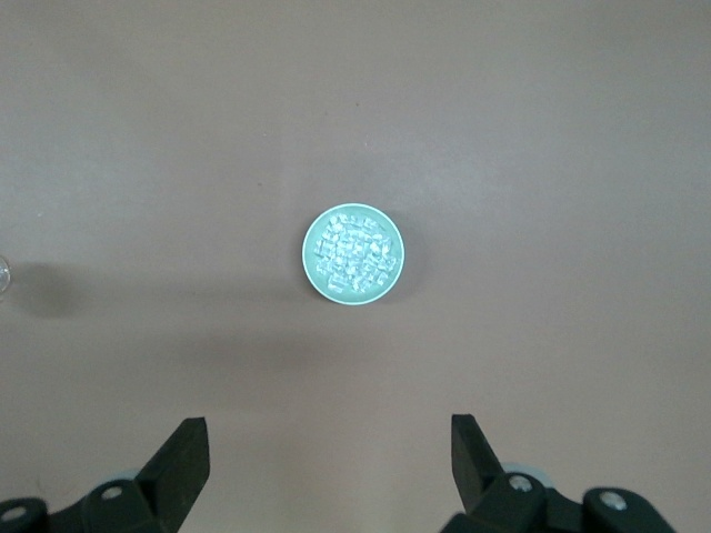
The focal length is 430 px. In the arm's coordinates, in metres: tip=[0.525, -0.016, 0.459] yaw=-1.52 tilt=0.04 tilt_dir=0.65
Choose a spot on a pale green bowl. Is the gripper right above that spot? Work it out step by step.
Pale green bowl: at (349, 297)
Spot straight below the gripper: (354, 284)
Error right in the image ≈ -0.006 m
Error up in the image ≈ -0.017 m
Image right, in the arm's axes = (cos(yaw), sin(yaw)) = (cos(-1.52), sin(-1.52)) = (0.051, -0.999)
Image up, in the arm's axes = (-sin(yaw), cos(yaw)) = (0.999, 0.051)
Move = error right × image right + error up × image up = -0.006 × (0.051, -0.999) + (-0.017) × (0.999, 0.051) = (-0.017, 0.005) m
Goal = tip + move = (0.525, -0.016) + (-0.017, 0.005) = (0.508, -0.011) m
Length of the move = √((-0.017)² + 0.005²) = 0.018 m
Lined up (within 0.02 m)? 0.018 < 0.02, so yes
